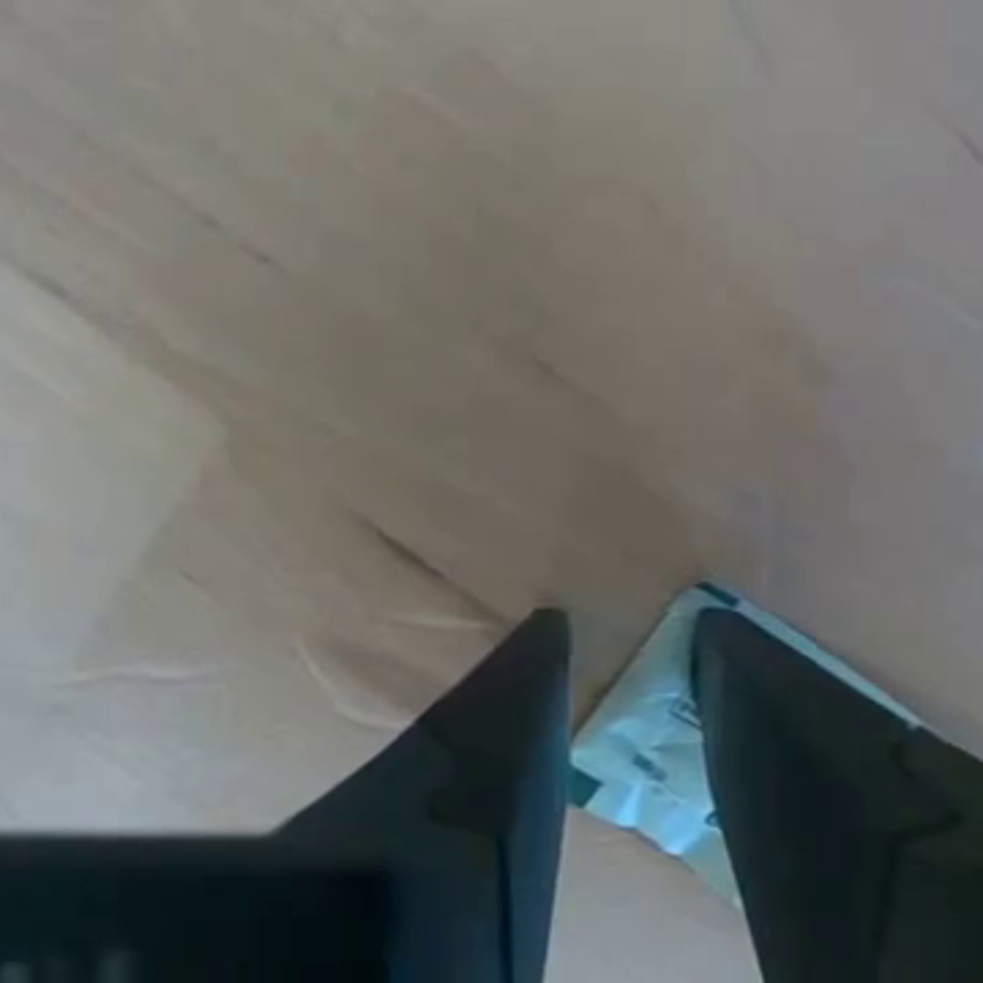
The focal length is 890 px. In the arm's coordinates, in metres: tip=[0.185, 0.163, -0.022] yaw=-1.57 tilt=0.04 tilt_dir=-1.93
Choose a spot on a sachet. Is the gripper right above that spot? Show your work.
Sachet: at (643, 733)
Where the gripper would land: (631, 639)
Offset right in the picture ~ 0.001 m
Offset up in the picture ~ -0.009 m
Picture right, in the arm's axes = (cos(yaw), sin(yaw)) = (cos(-1.57), sin(-1.57)) = (0.001, -1.000)
Picture up, in the arm's axes = (-sin(yaw), cos(yaw)) = (1.000, 0.001)
Move = offset right * picture right + offset up * picture up = 0.001 * (0.001, -1.000) + (-0.009) * (1.000, 0.001) = (-0.009, -0.001) m
Goal = tip + move = (0.185, 0.163) + (-0.009, -0.001) = (0.176, 0.162) m
Distance to move = sqrt((-0.009)**2 + (-0.001)**2) = 0.009 m
Lined up (within 0.02 m)? 0.009 < 0.02, so yes
